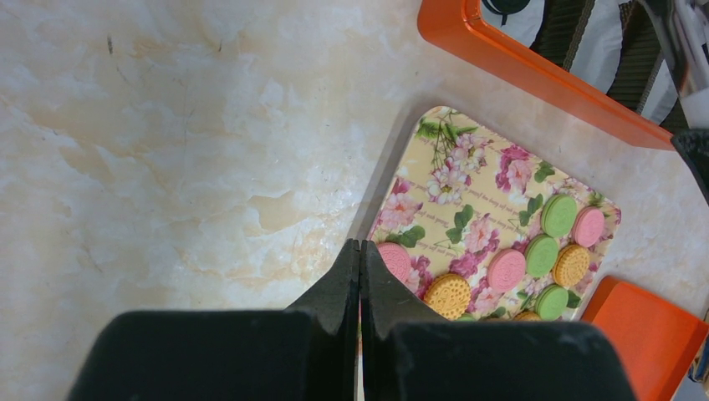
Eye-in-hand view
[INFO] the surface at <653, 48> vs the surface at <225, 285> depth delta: 55mm.
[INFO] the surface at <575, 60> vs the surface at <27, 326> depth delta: 110mm.
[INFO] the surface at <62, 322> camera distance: 219mm.
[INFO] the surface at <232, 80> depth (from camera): 222mm.
